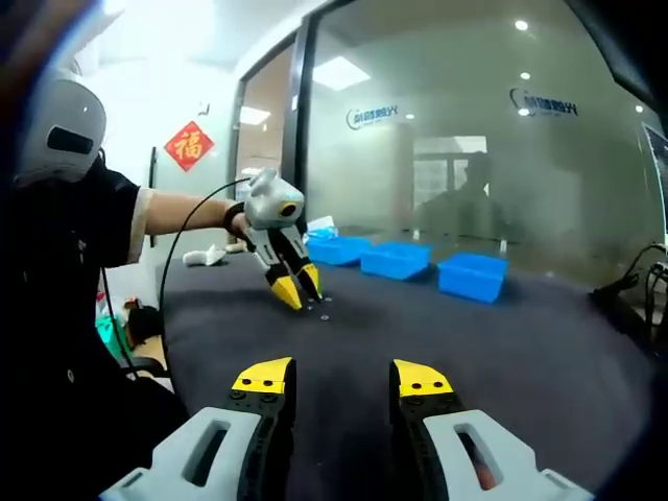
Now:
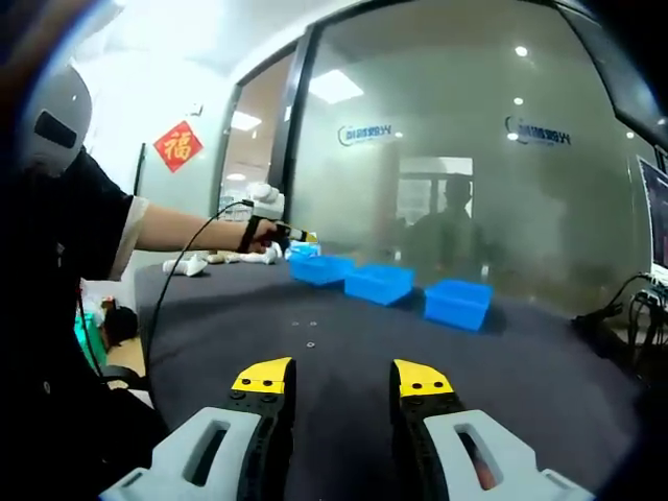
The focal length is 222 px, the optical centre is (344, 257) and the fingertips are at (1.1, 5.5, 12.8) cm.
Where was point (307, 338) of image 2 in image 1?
[321, 313]
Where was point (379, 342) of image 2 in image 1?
[392, 315]
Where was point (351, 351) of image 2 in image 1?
[364, 323]
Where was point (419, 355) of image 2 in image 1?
[431, 333]
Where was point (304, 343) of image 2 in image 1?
[318, 318]
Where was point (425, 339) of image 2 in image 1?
[440, 314]
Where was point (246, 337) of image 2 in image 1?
[261, 320]
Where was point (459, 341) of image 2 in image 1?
[474, 315]
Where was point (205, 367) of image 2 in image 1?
[222, 353]
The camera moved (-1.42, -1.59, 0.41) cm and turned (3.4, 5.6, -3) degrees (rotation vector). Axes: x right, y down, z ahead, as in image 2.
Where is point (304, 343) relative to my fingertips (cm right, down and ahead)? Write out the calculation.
Same point in image 1: (318, 318)
Lens distortion: too large to triangulate
Depth by eye ≈ 26.8 cm
Right of the camera ≈ -5.2 cm
Down from the camera ≈ 11.2 cm
Offset = (right, down, depth) − fingertips = (-5.2, 11.2, 26.8) − (1.1, 5.5, 12.8) = (-6.3, 5.7, 14.0) cm
Would the fingertips close on that exact spot? no
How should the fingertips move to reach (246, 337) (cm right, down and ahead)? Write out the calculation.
Same point in image 1: (261, 320)
Lens distortion: too large to triangulate
Depth by eye ≈ 26.0 cm
Right of the camera ≈ -13.0 cm
Down from the camera ≈ 10.7 cm
Offset = (right, down, depth) − fingertips = (-13.0, 10.7, 26.0) − (1.1, 5.5, 12.8) = (-14.1, 5.2, 13.2) cm
Would the fingertips close on that exact spot? no
